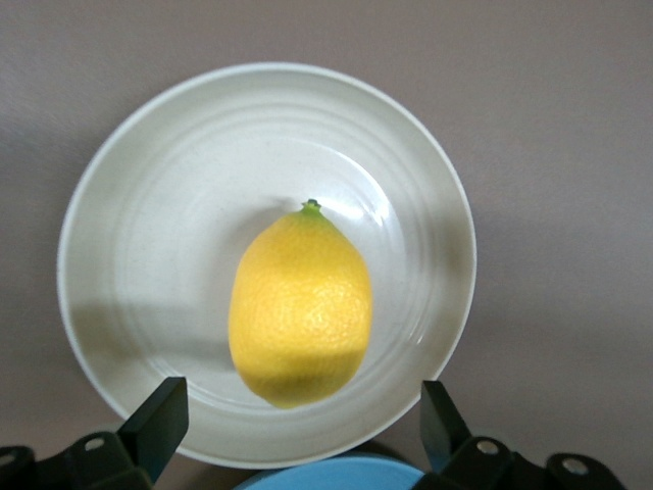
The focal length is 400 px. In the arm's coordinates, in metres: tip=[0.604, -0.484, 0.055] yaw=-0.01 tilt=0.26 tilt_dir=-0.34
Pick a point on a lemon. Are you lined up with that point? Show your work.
Lemon: pixel (300, 306)
Going straight down, the gripper lands at: (304, 398)
Offset right in the picture ≈ 0.000 m
Offset up in the picture ≈ 0.041 m
Picture right, in the arm's axes = (cos(yaw), sin(yaw)) = (cos(-0.01), sin(-0.01)) = (1.000, -0.010)
Picture up, in the arm's axes = (-sin(yaw), cos(yaw)) = (0.010, 1.000)
Move = offset right * picture right + offset up * picture up = 0.000 * (1.000, -0.010) + 0.041 * (0.010, 1.000) = (0.000, 0.041) m
Target = tip + move = (0.604, -0.484) + (0.000, 0.041) = (0.604, -0.443) m
Distance to move = sqrt(0.000^2 + 0.041^2) = 0.041 m
Lined up (within 0.02 m)? 0.041 >= 0.02, so no
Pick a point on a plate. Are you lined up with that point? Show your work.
Plate: pixel (153, 255)
Going straight down, the gripper lands at: (304, 398)
Offset right in the picture ≈ -0.062 m
Offset up in the picture ≈ 0.056 m
Picture right, in the arm's axes = (cos(yaw), sin(yaw)) = (cos(-0.01), sin(-0.01)) = (1.000, -0.010)
Picture up, in the arm's axes = (-sin(yaw), cos(yaw)) = (0.010, 1.000)
Move = offset right * picture right + offset up * picture up = -0.062 * (1.000, -0.010) + 0.056 * (0.010, 1.000) = (-0.061, 0.057) m
Target = tip + move = (0.604, -0.484) + (-0.061, 0.057) = (0.543, -0.427) m
Distance to move = sqrt((-0.061)^2 + 0.057^2) = 0.083 m
Lined up (within 0.02 m)? 0.083 >= 0.02, so no
